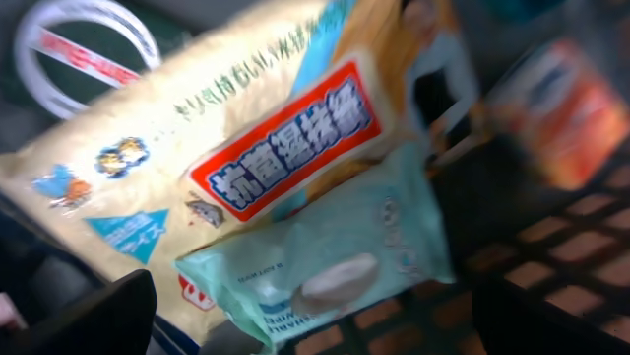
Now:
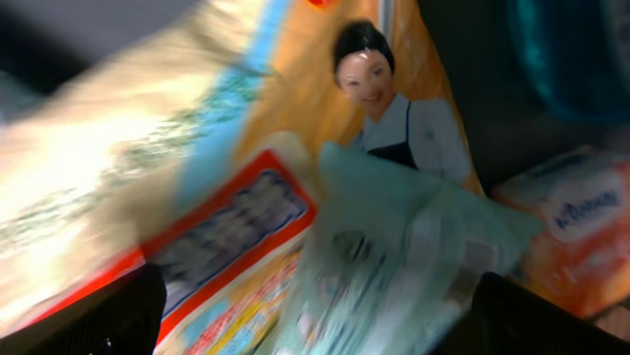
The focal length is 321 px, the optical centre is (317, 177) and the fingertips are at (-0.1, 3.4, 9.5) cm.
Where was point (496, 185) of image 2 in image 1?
[491, 85]
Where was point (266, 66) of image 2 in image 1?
out of view
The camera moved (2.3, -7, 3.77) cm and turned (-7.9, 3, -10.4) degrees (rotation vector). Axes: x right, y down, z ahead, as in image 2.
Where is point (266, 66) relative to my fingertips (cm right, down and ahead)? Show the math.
In image 1: out of view, so can't triangulate
Depth by eye ≈ 8.6 cm
Right of the camera = (x - centre x) × depth / focal length = (266 - 317) × 8.6 / 321 = -1.4 cm
Down from the camera = (y - centre y) × depth / focal length = (66 - 177) × 8.6 / 321 = -3.0 cm
Offset = (right, down, depth) - fingertips = (-1.4, -3.0, 8.6) - (-0.1, 3.4, 9.5) = (-1.3, -6.4, -0.9) cm
Would closing now pinch that exact spot? no
